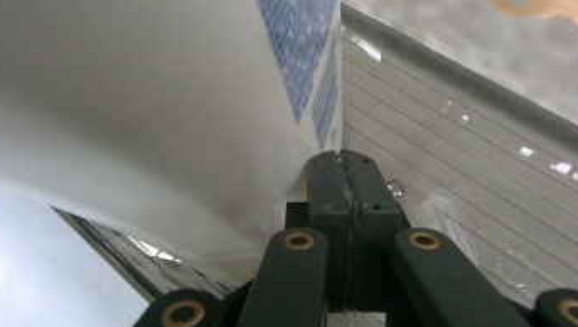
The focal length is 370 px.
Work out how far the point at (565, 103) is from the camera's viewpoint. Its depth is about 15.4 cm.
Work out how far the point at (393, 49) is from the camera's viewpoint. Its depth is about 18.3 cm.
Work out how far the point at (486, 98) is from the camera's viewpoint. Its depth is about 16.7 cm.
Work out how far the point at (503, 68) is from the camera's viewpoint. Its depth is about 16.2 cm.
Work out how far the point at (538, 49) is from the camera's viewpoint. Its depth is about 14.3 cm.
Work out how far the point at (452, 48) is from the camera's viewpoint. Its depth is about 17.2 cm.
